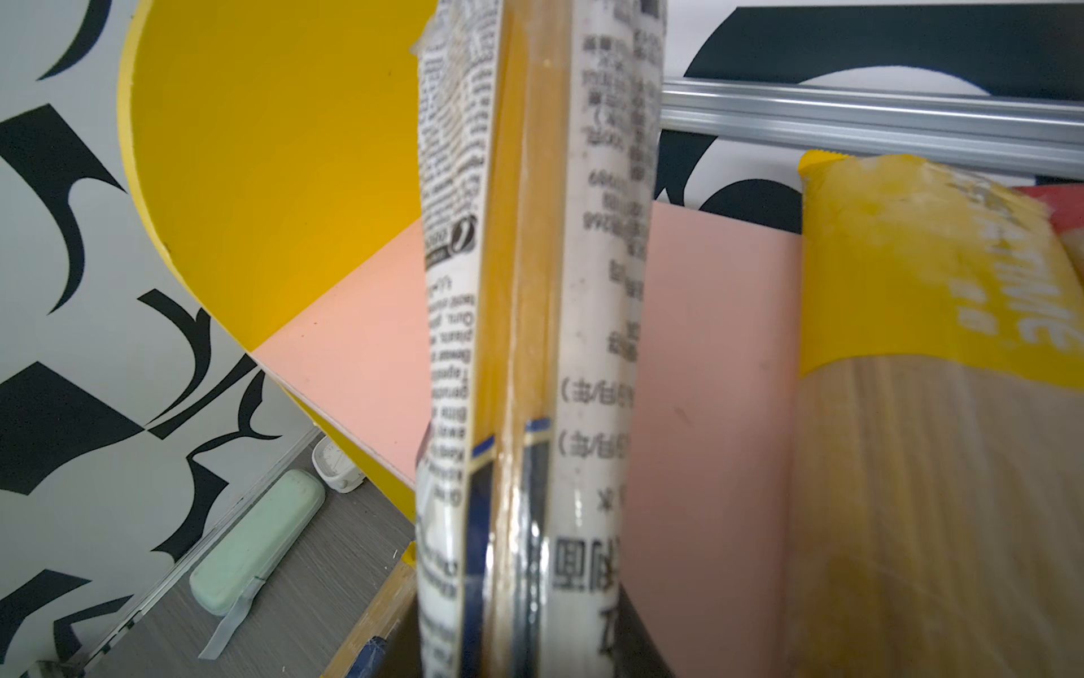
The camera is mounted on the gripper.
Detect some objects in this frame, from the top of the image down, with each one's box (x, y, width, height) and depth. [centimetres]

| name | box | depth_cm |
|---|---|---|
| yellow round board | [118, 0, 317, 518] | 16.3 |
| white plastic object | [312, 437, 54, 56] | 56.3 |
| white plastic object | [189, 469, 136, 190] | 47.3 |

